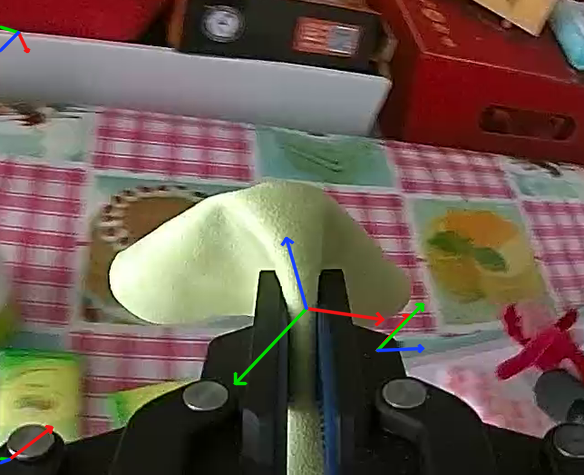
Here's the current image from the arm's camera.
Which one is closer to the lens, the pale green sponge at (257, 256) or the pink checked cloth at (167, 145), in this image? The pale green sponge
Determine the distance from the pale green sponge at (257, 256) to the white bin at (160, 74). 365mm
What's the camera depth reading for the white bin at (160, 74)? 447mm
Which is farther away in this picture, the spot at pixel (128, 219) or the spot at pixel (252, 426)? The spot at pixel (128, 219)
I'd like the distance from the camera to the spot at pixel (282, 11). 436mm
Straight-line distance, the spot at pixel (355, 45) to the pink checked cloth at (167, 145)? 194mm
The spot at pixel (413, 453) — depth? 77mm
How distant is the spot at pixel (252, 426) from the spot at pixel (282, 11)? 416mm
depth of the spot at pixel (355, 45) 476mm
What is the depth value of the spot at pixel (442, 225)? 443mm
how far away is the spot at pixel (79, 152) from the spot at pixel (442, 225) 290mm
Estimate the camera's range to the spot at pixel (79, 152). 390mm
